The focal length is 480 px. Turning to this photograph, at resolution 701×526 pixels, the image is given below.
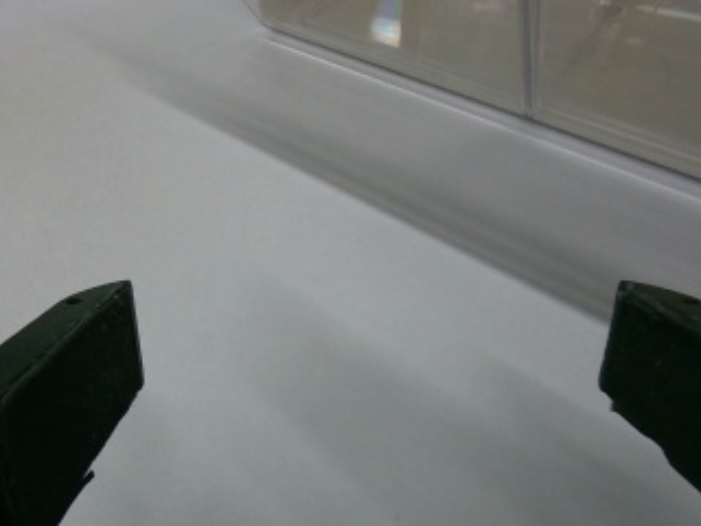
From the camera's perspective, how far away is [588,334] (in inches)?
5.11

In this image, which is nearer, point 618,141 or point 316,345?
point 316,345

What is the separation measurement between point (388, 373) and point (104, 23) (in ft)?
0.773

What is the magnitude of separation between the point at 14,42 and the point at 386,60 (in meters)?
0.196

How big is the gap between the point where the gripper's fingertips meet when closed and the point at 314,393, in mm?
34

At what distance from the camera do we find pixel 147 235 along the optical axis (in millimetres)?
162

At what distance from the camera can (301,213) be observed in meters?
0.161

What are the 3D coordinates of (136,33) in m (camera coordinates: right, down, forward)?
(-0.107, -0.114, 0.231)

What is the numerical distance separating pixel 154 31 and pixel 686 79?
0.230 meters

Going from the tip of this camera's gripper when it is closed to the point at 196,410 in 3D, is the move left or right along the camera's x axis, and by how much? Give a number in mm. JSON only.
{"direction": "left", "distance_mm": 45}

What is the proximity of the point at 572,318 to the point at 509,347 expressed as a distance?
0.020 meters

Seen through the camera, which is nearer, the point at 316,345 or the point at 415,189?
the point at 316,345

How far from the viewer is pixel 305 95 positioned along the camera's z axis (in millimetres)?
194

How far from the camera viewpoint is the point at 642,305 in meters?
0.080

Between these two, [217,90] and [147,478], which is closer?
[147,478]

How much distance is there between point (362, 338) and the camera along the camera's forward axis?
13.5 cm

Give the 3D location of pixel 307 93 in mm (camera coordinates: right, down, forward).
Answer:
(-18, -70, 195)

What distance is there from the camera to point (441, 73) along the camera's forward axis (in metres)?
0.192

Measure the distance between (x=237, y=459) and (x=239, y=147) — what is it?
0.371 feet

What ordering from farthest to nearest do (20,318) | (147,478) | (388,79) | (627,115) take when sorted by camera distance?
(388,79) > (627,115) > (20,318) > (147,478)

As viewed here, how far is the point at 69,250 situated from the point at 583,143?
7.15 inches

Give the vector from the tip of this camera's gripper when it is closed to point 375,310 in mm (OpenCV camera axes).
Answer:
(4, 7, 26)

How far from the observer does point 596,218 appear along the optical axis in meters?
0.149

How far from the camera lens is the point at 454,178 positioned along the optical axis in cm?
16.3

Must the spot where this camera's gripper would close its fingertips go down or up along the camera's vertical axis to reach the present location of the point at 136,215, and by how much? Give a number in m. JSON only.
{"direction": "up", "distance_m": 0.023}

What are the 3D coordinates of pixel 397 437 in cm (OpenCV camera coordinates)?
(1.2, 4.3, 11.9)

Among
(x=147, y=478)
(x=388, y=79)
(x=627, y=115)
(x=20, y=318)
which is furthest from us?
(x=388, y=79)
